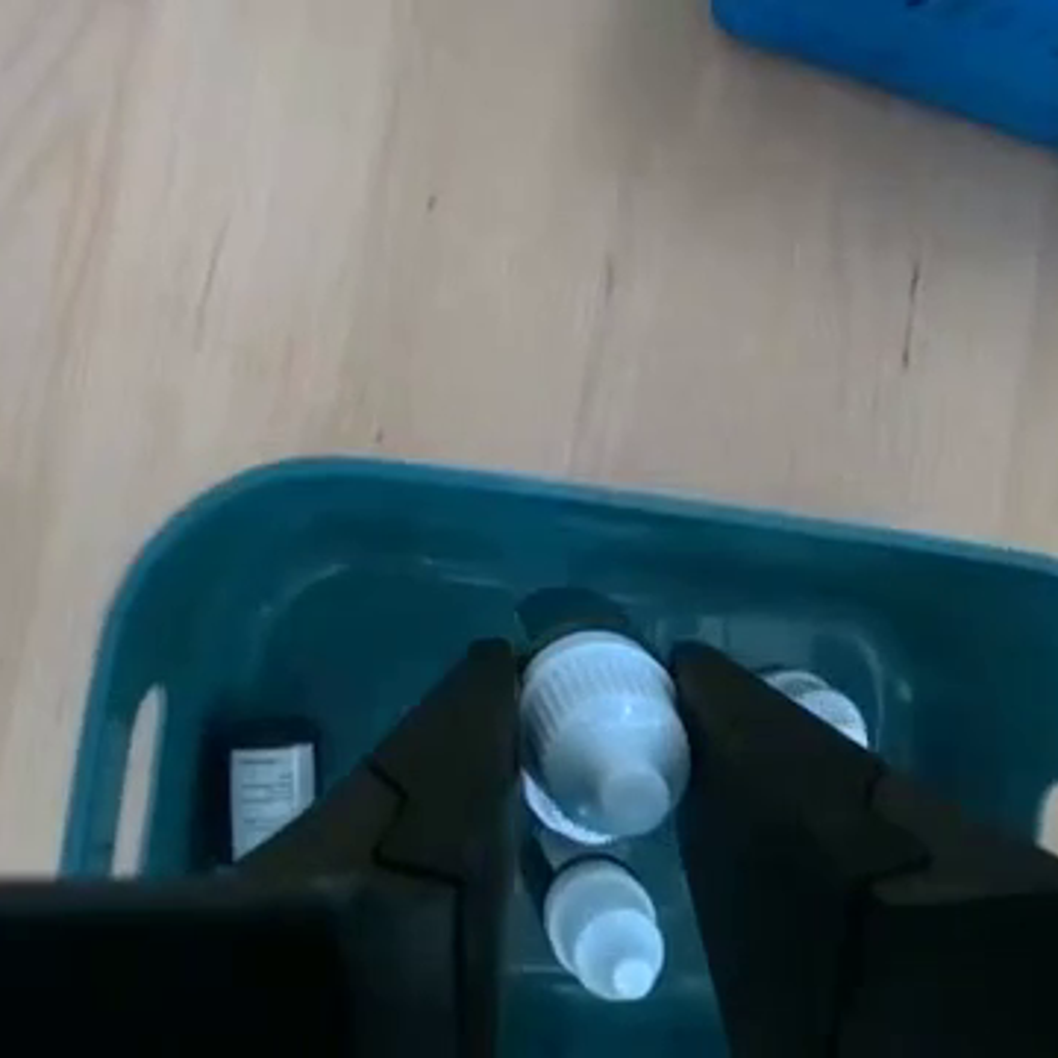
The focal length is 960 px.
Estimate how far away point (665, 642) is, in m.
0.188
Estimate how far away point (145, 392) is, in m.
0.179
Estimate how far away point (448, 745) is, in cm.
7.8
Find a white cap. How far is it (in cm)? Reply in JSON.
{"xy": [603, 915], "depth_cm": 14.4}
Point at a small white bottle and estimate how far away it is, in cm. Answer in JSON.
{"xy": [609, 750], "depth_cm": 8.5}
